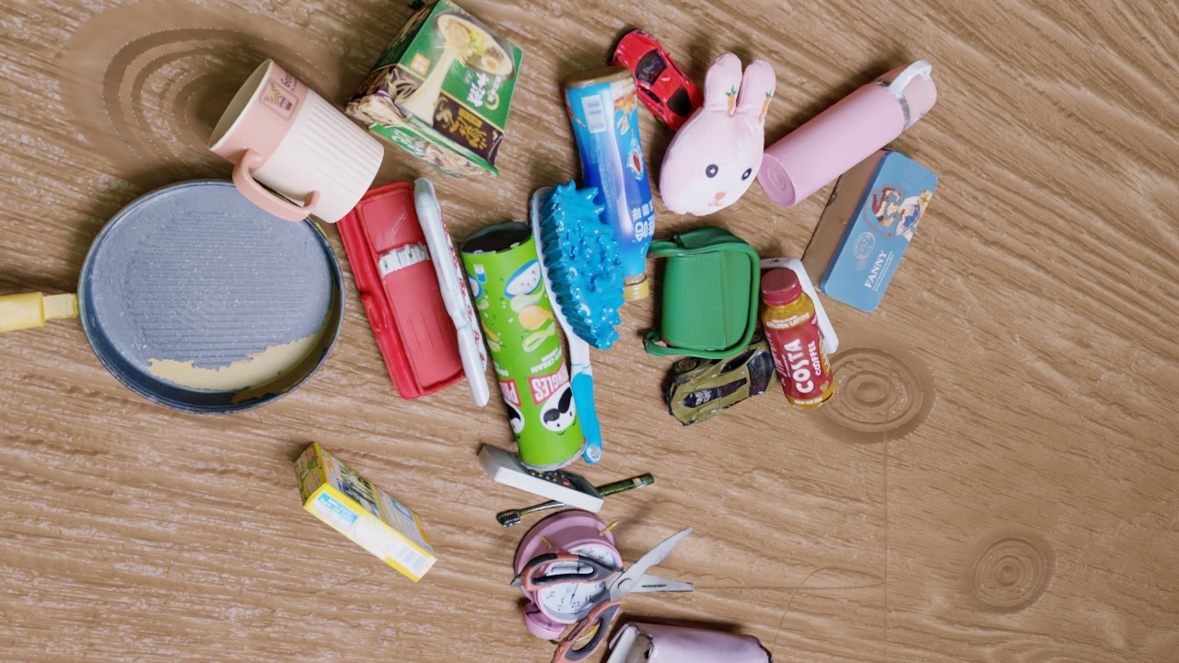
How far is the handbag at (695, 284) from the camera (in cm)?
87.6
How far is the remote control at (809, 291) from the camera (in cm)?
93.8
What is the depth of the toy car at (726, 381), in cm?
94.2
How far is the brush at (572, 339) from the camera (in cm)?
82.8
